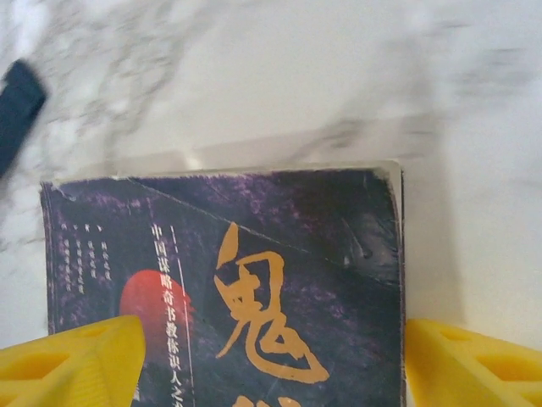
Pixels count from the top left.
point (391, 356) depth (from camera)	81 mm
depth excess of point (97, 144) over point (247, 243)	49 mm
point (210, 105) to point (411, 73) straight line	65 mm
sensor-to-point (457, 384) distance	66 mm
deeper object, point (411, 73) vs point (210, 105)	Point (210, 105)
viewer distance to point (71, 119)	150 mm
